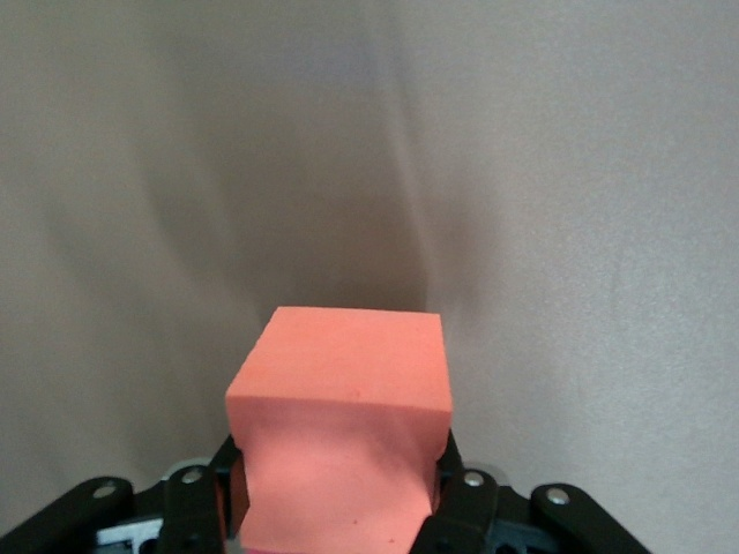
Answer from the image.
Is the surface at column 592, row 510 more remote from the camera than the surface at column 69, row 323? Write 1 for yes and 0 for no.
0
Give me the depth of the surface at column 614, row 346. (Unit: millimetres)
171 mm
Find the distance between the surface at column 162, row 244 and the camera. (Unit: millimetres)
209 mm
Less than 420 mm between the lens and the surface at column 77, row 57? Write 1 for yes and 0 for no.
1
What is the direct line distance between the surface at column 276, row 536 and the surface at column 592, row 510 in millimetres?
87 mm
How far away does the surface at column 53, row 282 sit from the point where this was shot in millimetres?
233 mm
